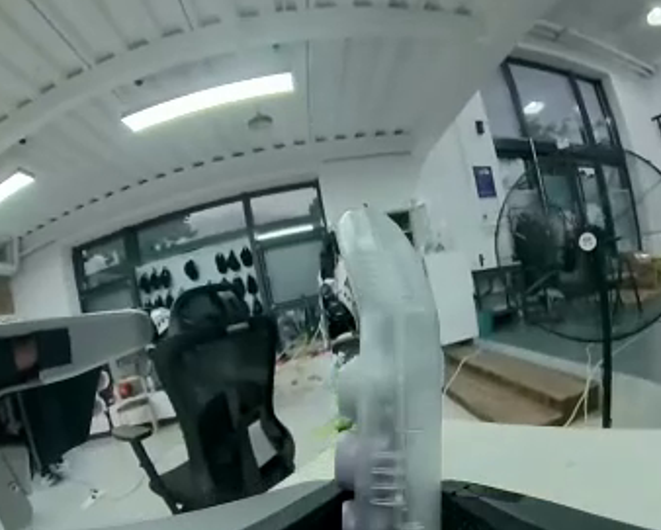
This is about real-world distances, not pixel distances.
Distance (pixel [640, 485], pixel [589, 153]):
1.235 metres
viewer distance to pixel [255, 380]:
1.062 metres
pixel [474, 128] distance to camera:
3.694 metres
